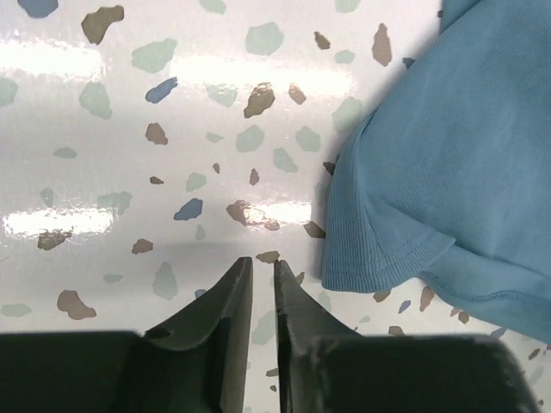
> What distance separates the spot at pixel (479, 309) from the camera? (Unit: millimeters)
The spot at pixel (479, 309) sits about 225 mm away.
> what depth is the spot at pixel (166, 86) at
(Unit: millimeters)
It's about 152 mm away.
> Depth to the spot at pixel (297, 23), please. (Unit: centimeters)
About 16.3 cm.
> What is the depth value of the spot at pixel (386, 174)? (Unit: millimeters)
Around 199 mm.
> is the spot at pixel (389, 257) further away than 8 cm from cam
yes
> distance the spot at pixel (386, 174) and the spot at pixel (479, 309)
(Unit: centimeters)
It comes to 11.7 cm.
